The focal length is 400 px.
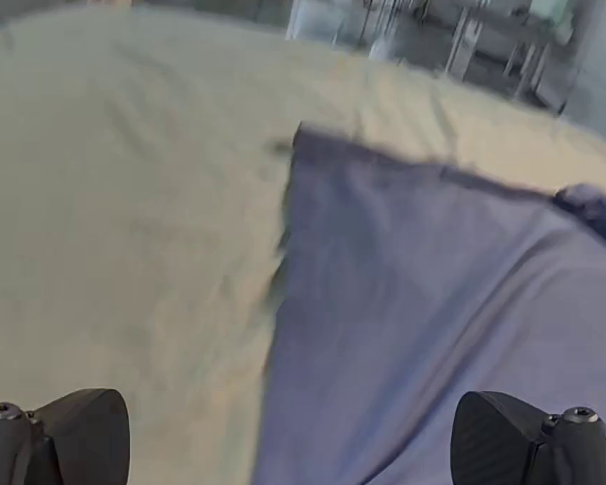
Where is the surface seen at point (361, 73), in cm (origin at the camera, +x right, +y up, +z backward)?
(13.9, 39.3, -88.5)

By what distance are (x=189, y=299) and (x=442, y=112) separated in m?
0.713

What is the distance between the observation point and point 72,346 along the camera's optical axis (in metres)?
0.233

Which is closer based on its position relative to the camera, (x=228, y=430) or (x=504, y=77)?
(x=228, y=430)

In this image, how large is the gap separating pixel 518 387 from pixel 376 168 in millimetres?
304

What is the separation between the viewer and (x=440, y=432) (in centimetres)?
24.3

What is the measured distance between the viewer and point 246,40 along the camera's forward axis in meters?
0.914

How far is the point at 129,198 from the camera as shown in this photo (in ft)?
1.177

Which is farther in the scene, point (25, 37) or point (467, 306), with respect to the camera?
point (25, 37)

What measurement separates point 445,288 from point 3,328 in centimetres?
35.9

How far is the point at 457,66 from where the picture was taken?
11.610 ft

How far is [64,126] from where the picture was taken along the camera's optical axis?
43.1 cm

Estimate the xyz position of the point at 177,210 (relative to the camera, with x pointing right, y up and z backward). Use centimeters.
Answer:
(-11.6, 2.9, -36.2)

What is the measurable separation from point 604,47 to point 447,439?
380.8 cm

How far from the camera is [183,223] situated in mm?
350

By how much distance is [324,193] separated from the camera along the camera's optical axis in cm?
42.8

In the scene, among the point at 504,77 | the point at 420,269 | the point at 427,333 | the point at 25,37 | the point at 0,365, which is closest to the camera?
the point at 0,365

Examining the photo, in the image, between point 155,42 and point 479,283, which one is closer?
point 479,283

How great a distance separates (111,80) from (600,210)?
805 mm

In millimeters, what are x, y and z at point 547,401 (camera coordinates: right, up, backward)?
(199, -133, -279)

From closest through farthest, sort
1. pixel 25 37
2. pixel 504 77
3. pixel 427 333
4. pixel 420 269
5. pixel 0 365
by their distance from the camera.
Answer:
pixel 0 365
pixel 427 333
pixel 420 269
pixel 25 37
pixel 504 77

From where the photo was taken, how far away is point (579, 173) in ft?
2.429

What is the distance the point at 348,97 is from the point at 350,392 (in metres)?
0.586
